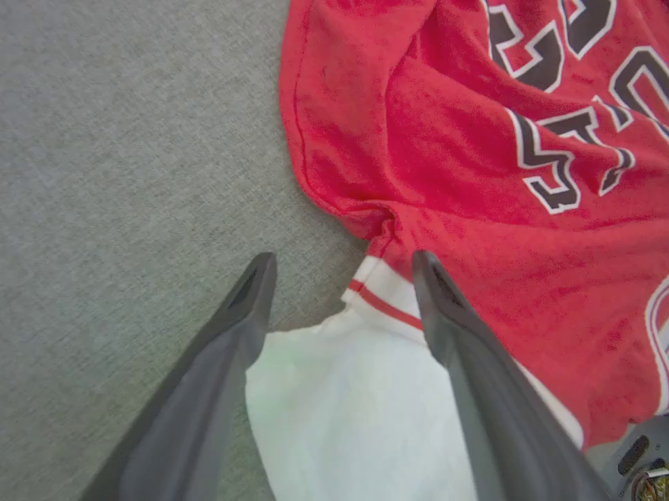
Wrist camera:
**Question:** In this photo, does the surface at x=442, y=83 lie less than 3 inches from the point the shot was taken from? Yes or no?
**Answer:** No

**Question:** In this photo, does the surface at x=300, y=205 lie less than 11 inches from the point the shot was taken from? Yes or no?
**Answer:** Yes

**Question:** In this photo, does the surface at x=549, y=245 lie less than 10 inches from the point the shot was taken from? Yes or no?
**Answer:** Yes

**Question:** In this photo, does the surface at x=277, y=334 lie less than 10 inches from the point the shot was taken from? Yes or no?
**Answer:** Yes

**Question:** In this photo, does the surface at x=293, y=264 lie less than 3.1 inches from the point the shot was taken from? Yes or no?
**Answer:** No

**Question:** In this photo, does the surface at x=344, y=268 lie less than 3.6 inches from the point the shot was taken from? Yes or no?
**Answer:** No

